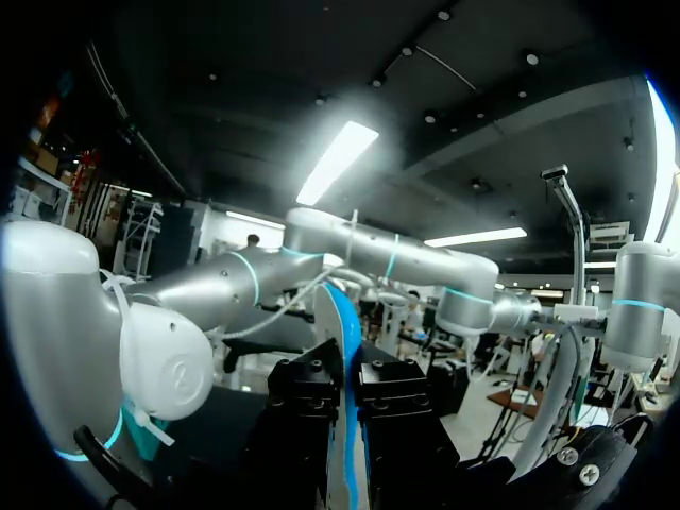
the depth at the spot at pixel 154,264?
It's about 1.30 metres away.
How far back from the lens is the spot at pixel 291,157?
Depth: 3.05 metres.
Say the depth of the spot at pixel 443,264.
Roughly 0.44 metres.
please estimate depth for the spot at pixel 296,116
The depth is 2.19 metres.
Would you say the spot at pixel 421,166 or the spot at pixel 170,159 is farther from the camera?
The more distant is the spot at pixel 170,159.
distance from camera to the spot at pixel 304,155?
2.96 metres, roughly.
